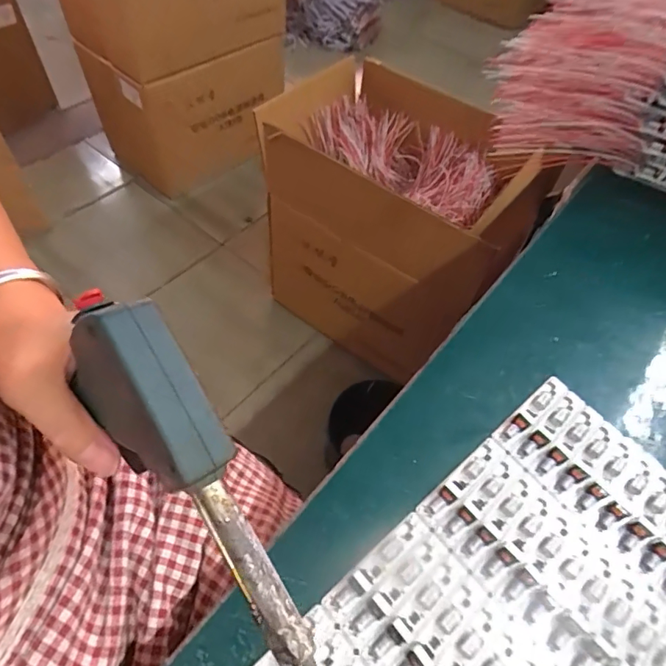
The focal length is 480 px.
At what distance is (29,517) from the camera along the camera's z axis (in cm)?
27.2

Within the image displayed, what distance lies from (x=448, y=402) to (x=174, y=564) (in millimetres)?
217

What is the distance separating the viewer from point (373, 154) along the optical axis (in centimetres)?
106.2

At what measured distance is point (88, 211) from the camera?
1581mm

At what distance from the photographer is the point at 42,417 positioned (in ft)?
0.72

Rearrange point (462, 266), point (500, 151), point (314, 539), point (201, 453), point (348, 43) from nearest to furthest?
point (201, 453) < point (314, 539) < point (462, 266) < point (500, 151) < point (348, 43)

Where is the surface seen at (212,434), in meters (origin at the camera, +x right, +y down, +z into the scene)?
(-0.050, 0.041, 0.195)

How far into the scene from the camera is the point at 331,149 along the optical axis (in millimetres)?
1075

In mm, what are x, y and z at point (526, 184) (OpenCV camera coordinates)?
(347, -266, 851)

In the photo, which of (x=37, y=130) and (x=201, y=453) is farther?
(x=37, y=130)

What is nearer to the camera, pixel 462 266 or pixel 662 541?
pixel 662 541

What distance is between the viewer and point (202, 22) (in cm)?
104.7

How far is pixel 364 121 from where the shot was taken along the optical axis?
1.02m

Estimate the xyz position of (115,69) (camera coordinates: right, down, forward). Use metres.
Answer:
(-0.543, -0.659, 1.190)

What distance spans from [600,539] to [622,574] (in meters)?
0.02

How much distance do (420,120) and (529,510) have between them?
3.008 feet

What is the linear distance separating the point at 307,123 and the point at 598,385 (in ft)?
3.05

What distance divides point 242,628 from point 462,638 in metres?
0.12

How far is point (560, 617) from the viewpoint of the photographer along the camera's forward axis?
0.26 metres

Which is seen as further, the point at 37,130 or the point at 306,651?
the point at 37,130

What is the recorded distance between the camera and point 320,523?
286 millimetres

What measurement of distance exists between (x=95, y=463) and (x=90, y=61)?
1.40 m

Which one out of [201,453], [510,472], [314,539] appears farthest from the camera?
[510,472]
